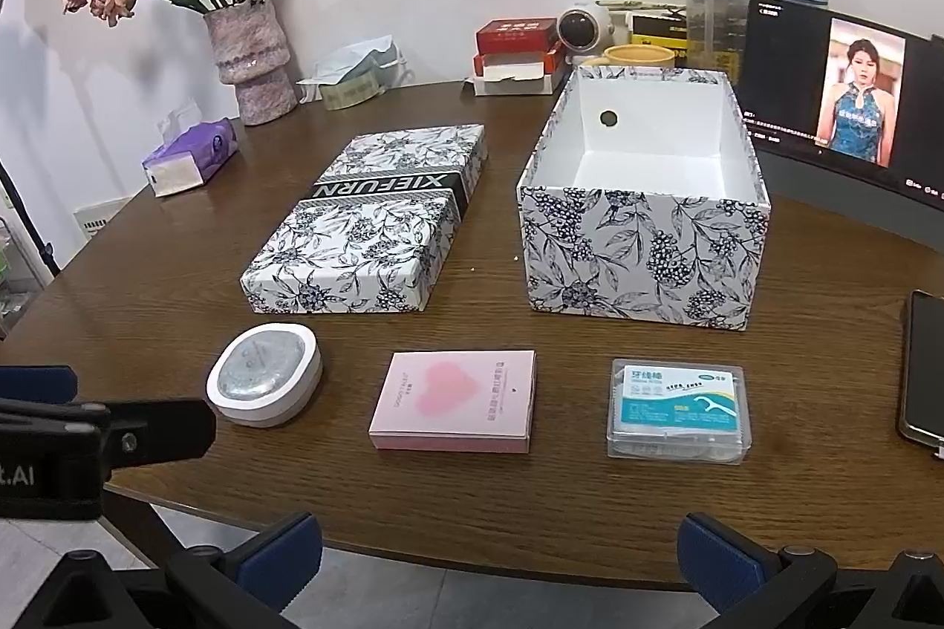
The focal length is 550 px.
Does the pink box fit in 5.1 centimetres of space side to side? (yes/no) no
Which one is less deep in the scene, the yellow mug or the pink box? the pink box
Please tell me the depth of the purple tissue pack as seen from the camera. 65.1 centimetres
What's the distance between the pink box at column 440, row 401 and the yellow mug at column 650, row 56? 58.8 centimetres
